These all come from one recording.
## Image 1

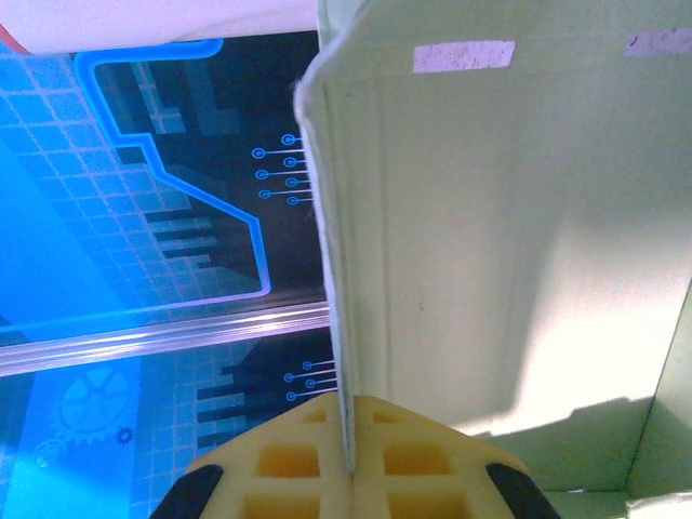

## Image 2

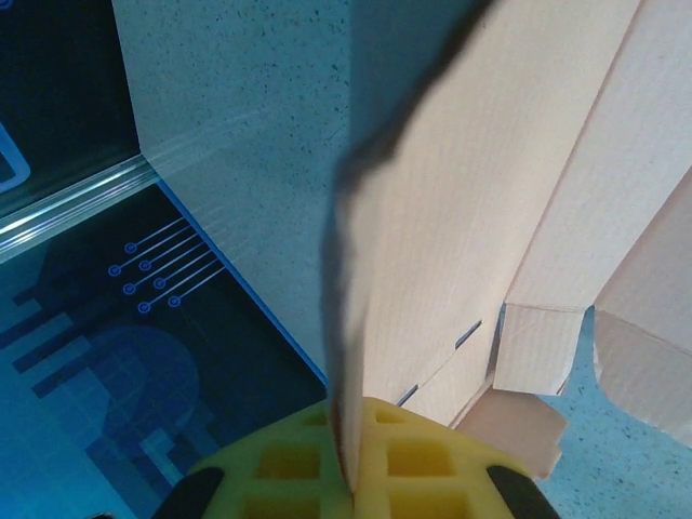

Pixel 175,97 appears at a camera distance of 17.2 inches.
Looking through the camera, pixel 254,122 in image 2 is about 13.8 inches away.
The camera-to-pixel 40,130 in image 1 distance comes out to 18.2 inches.
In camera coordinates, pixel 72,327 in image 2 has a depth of 23.5 inches.
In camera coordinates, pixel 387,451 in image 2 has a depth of 2.7 inches.
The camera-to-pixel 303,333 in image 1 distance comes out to 34.1 inches.
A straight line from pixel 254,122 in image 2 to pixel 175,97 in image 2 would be 5.7 inches long.
